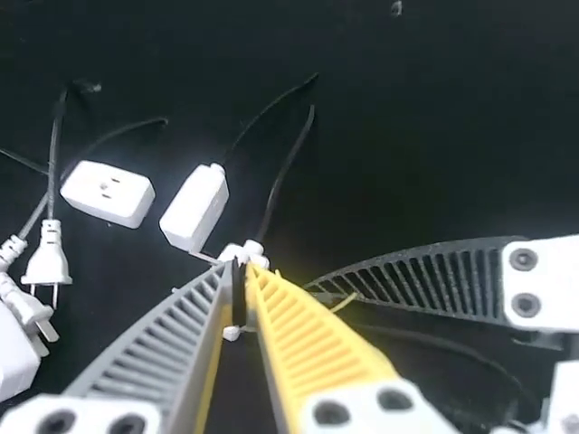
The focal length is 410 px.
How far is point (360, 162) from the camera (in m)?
0.297
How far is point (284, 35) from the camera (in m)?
0.355
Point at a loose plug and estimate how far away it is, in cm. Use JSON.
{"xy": [45, 262], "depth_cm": 23.5}
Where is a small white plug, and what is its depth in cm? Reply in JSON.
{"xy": [245, 252], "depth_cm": 24.1}
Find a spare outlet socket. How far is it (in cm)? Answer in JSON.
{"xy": [107, 192], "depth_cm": 25.3}
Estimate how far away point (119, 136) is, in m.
0.295
